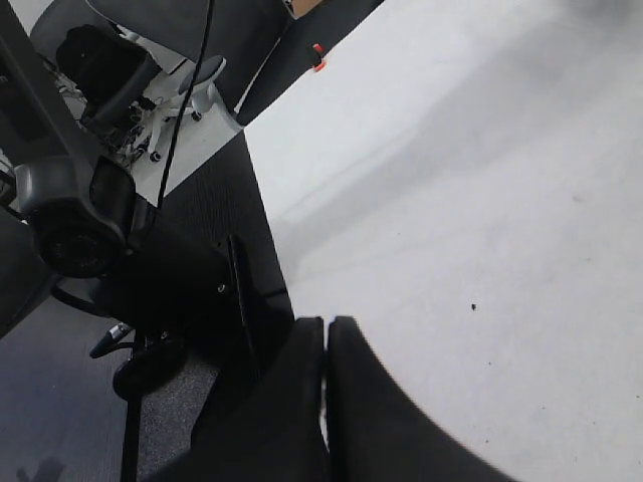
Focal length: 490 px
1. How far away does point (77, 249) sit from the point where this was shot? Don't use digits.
thirty-four centimetres
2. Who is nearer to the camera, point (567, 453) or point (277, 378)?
point (277, 378)
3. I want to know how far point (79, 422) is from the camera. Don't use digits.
forty-seven centimetres
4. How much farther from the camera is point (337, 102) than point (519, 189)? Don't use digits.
twenty centimetres
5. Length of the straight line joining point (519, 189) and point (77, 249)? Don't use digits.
thirty centimetres
